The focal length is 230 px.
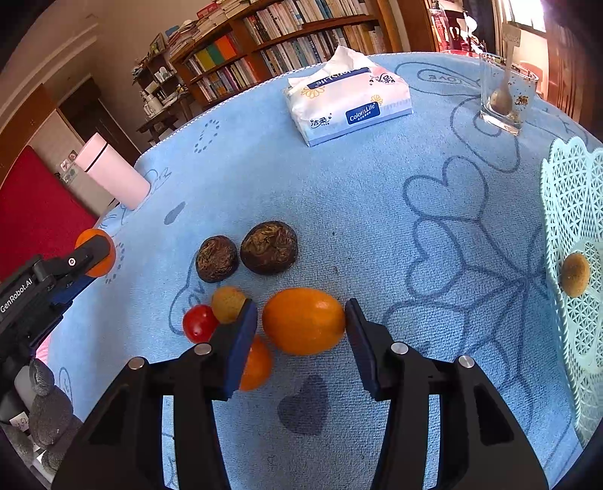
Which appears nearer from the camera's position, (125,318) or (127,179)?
(125,318)

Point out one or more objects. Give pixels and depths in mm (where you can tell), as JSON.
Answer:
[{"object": "small orange", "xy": [258, 364], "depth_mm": 112}, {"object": "tomato", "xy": [199, 323], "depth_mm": 139}, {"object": "basket", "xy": [565, 196]}]

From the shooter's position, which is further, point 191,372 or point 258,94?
point 258,94

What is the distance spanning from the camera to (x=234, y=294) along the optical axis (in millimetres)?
146

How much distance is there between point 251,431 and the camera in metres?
0.108

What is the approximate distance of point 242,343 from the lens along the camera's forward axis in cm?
8.7

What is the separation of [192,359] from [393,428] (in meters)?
0.066

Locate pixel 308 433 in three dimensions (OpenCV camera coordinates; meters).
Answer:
(0.005, 0.105, 0.099)

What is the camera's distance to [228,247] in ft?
0.569

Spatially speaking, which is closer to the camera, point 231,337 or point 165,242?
point 231,337

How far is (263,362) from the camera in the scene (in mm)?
115

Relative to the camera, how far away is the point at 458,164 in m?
0.147

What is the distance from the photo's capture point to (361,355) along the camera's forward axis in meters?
0.081

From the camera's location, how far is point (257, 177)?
0.228 m

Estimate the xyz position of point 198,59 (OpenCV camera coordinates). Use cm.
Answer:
(-78.1, -146.0, 123.7)

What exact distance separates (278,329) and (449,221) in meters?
0.126

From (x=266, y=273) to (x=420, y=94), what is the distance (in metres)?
0.283

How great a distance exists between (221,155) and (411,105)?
0.252m
